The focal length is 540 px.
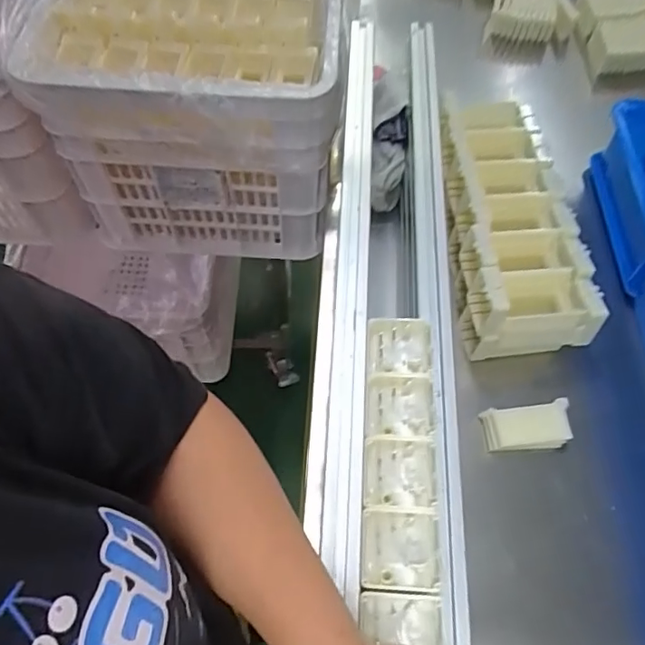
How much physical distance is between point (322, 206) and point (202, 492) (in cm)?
52.3

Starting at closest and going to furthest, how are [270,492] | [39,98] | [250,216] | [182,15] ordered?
[270,492], [39,98], [182,15], [250,216]

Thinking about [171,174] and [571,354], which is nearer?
[571,354]

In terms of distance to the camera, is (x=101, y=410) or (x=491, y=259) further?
(x=491, y=259)

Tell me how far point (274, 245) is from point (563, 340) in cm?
45.7

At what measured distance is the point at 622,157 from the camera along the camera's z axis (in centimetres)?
64.5

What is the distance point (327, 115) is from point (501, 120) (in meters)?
0.209

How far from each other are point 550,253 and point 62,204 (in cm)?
65.2

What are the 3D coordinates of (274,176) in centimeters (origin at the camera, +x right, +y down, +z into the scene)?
(-6.3, -18.9, 69.5)

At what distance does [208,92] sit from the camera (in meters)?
0.573

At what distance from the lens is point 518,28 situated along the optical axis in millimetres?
866

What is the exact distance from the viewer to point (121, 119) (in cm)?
61.4

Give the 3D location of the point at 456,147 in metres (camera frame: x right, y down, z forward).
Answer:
(0.149, -0.196, 0.603)

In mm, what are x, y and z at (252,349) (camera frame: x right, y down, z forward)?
(-179, 68, 1371)

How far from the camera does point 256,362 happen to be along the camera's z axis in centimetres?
139.3

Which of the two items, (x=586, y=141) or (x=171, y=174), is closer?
(x=171, y=174)

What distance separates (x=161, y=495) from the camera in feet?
1.025

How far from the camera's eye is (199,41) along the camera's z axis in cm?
65.8

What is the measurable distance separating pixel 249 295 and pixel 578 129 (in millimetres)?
940

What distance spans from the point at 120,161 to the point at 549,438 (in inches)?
23.54

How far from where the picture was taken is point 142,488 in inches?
11.34

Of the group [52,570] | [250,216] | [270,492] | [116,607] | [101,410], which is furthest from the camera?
[250,216]

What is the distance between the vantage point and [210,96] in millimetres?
575
